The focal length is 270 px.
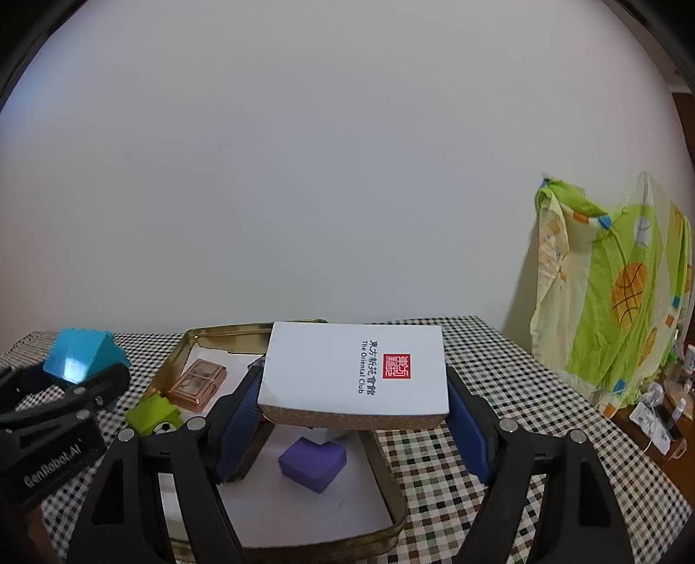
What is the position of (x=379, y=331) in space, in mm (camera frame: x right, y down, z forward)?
(13, 15, 106)

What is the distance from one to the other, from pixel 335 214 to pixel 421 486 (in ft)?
1.191

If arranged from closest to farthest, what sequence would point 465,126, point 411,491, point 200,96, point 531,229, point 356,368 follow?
point 356,368 < point 411,491 < point 200,96 < point 465,126 < point 531,229

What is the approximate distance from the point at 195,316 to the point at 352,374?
405 mm

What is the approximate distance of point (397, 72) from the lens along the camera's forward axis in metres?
0.321

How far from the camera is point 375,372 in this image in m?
0.096

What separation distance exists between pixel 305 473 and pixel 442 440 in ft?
0.417

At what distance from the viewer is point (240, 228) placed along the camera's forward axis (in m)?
0.376

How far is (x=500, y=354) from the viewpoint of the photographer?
1.132 feet

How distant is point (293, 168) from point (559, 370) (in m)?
0.657

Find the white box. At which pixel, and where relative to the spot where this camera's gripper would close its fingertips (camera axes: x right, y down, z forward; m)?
[355,373], offset (0.002, -0.008, -0.033)

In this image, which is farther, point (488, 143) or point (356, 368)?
point (488, 143)

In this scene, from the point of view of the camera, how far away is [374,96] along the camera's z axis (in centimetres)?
33.5

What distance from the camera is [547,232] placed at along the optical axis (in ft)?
1.381

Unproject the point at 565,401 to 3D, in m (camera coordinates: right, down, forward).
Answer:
(0.265, 0.130, 0.223)

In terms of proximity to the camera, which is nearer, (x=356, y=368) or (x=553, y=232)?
(x=356, y=368)

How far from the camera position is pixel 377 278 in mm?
441

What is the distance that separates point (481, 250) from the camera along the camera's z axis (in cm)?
45.8
